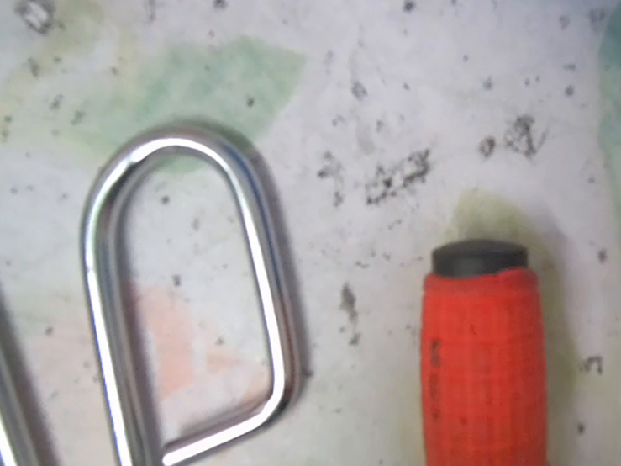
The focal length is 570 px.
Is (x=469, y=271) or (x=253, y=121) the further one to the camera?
(x=253, y=121)

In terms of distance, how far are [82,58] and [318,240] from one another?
4.8 cm

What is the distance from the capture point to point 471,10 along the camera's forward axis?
3.66 inches

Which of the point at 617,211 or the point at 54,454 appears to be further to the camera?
the point at 54,454

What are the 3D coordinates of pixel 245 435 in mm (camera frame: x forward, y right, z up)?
(105, -10, -33)

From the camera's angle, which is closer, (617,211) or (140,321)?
(617,211)

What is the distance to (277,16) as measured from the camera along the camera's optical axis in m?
0.102

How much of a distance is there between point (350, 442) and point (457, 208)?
43 mm

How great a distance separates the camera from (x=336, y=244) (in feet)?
0.332

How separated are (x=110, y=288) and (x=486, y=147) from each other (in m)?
0.067

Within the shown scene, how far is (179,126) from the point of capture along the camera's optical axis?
10.6 centimetres

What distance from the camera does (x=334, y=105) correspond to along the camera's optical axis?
0.100m

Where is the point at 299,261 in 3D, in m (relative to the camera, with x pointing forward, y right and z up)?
(0.103, -0.001, -0.005)

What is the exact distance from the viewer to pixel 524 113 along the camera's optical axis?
91 mm

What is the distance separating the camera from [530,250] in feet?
0.300

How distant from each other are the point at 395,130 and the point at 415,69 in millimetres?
10

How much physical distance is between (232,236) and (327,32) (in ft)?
0.119

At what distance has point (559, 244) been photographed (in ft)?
0.296

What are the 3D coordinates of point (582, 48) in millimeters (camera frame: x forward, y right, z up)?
(88, 45, 30)

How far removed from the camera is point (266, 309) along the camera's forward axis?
104 mm

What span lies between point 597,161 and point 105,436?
9.6cm
